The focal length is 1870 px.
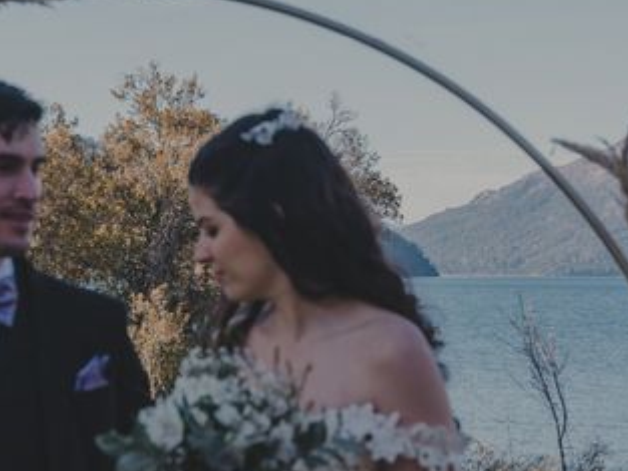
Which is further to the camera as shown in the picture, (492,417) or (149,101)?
(492,417)

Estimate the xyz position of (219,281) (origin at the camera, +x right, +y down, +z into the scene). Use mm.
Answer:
(-194, 95, 3839)

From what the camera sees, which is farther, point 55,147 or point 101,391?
point 55,147

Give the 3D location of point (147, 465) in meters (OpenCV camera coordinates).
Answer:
(-0.30, 0.42, 3.36)

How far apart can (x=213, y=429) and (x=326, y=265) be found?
569 mm

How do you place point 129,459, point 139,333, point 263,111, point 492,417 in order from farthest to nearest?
point 492,417 → point 139,333 → point 263,111 → point 129,459

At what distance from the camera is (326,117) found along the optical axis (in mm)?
26543

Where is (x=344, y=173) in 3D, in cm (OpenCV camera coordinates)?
(6, -13, 392)

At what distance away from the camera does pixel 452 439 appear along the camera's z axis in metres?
3.65

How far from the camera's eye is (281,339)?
393 centimetres

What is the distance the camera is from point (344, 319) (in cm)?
383

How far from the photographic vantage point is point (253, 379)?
3737mm

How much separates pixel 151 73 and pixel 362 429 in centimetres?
2065

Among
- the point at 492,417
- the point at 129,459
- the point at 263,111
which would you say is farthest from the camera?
the point at 492,417

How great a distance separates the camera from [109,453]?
140 inches

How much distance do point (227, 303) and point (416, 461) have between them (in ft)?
2.16

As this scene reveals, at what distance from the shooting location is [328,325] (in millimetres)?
3848

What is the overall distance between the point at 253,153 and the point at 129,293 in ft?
65.6

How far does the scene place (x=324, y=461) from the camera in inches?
133

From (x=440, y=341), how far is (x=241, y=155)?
2.05 feet

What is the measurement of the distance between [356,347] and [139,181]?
20.3m

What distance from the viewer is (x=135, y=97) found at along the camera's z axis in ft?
78.7

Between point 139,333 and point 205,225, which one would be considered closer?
point 205,225
